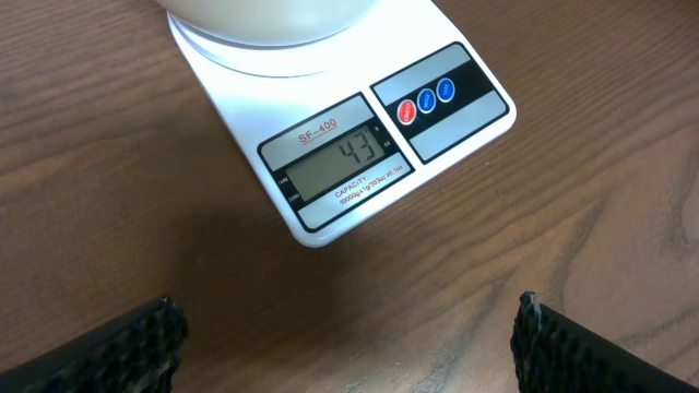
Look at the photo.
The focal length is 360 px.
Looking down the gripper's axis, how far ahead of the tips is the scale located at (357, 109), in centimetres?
12.8

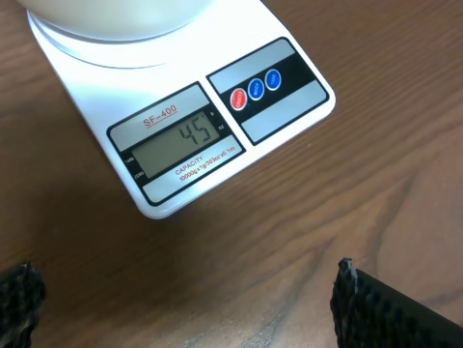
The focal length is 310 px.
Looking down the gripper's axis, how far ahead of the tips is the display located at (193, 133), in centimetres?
11.2

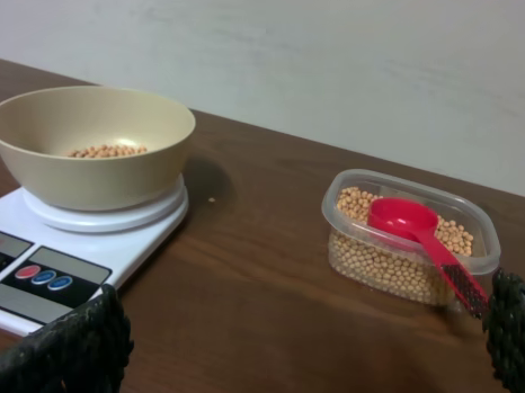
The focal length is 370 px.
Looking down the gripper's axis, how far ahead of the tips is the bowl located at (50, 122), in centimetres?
28.3

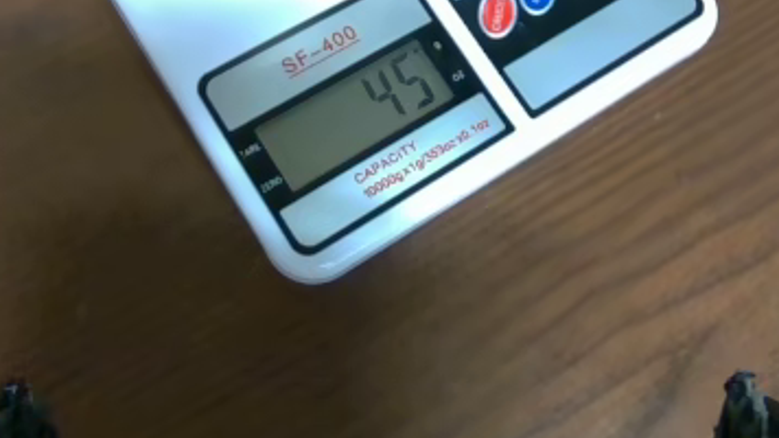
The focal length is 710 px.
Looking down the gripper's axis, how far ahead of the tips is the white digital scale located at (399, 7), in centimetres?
12.8

